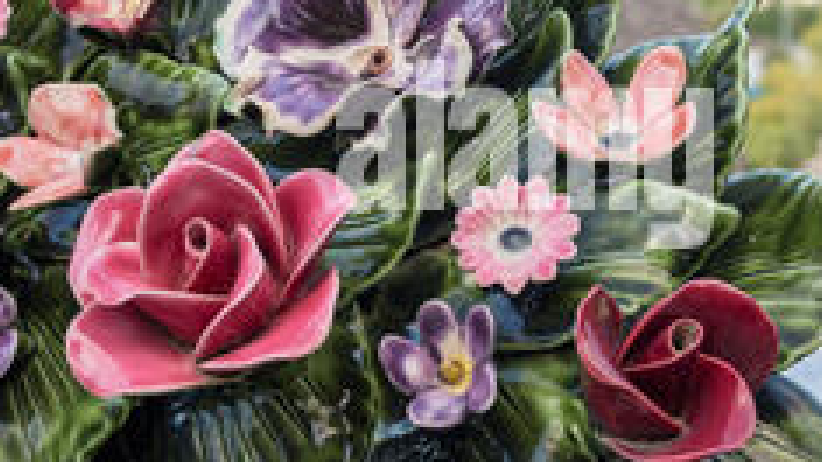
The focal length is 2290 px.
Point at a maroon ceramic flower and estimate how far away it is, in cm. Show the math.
Location: (204, 274)
Endpoints: (68, 351), (348, 187)
Apparent size = √((348 − 68)² + (351 − 187)²) = 324 px
Real size ≈ 8.5 cm
Depth = focal length × real size / apparent size = 2290 × 8.5 / 324 = 60.1 cm
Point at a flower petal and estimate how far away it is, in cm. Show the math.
Location: (704, 421)
Endpoints: (631, 460), (750, 390)
Apparent size = √((750 − 631)² + (460 − 390)²) = 138 px
Real size ≈ 3.6 cm
Depth = focal length × real size / apparent size = 2290 × 3.6 / 138 = 59.7 cm
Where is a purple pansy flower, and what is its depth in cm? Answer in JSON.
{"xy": [369, 15], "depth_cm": 65.3}
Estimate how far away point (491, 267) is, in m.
0.629
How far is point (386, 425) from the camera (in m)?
0.636
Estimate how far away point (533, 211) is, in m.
0.631
